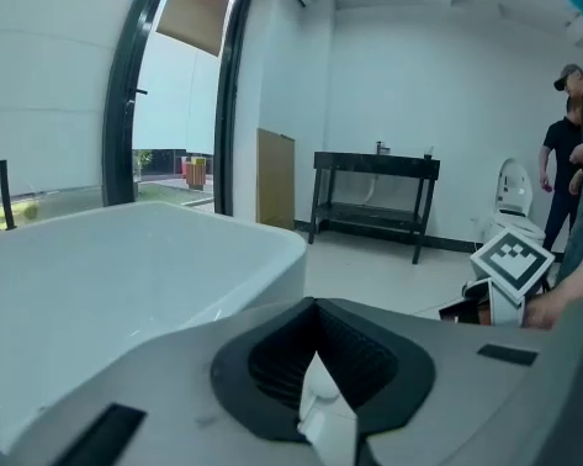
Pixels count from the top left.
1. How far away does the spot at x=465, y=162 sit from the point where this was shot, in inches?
50.3 inches.
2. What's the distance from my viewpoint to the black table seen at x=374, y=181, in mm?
1623 millimeters.
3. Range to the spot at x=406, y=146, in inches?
60.0 inches.
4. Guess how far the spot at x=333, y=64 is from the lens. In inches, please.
61.3 inches.
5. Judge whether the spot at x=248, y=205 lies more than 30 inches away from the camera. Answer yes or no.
Yes.
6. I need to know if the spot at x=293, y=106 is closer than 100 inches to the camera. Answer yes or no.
Yes.
